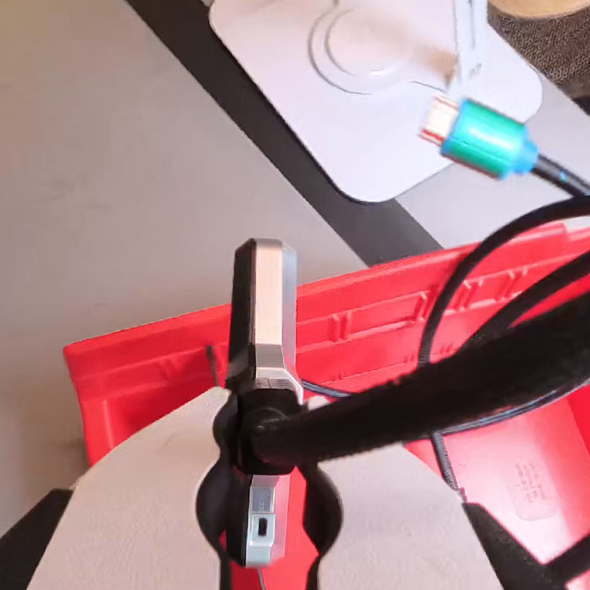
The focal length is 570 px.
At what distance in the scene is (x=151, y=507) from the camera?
84mm

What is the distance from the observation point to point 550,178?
24.8cm

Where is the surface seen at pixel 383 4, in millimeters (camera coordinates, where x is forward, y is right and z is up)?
(499, 63, 200)

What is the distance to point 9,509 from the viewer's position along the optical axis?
12.79 inches

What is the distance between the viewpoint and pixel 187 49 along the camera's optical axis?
19.57 inches

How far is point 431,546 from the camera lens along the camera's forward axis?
3.12 inches

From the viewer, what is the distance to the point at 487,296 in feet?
1.059

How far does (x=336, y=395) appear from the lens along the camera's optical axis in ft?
1.044

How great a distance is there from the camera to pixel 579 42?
1.481m

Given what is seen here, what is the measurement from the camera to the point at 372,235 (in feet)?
1.355
